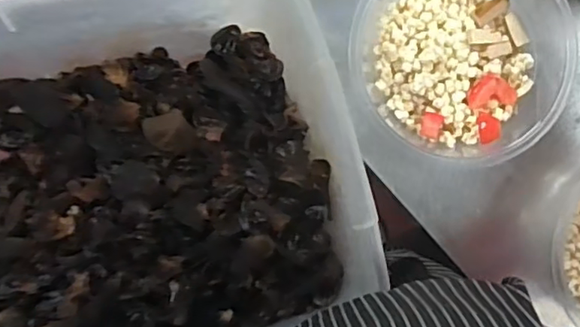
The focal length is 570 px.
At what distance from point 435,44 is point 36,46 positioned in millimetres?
276

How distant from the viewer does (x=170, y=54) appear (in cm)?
46.3

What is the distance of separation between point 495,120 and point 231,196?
217mm

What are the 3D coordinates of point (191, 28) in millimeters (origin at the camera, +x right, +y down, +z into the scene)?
(-69, -98, 438)

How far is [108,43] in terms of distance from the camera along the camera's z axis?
42.8cm

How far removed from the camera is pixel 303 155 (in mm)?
461

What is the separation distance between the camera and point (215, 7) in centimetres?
41.8

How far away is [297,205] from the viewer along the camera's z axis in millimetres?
451

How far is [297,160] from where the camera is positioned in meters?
0.458

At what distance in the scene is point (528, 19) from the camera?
1.593 feet

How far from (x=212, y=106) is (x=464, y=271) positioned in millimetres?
256

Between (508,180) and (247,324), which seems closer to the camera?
(247,324)

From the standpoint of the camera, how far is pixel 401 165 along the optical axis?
48.9 centimetres

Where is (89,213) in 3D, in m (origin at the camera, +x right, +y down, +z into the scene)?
(-0.144, 0.037, 0.446)

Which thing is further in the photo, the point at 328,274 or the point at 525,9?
the point at 525,9

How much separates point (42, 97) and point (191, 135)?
104 millimetres

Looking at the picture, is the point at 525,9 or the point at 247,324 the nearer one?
the point at 247,324

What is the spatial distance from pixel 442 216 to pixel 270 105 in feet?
0.580

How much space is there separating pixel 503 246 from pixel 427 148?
0.400 feet

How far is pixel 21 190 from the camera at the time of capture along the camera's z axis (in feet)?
1.445

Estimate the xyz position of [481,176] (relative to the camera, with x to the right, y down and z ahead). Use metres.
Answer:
(0.170, 0.011, 0.488)
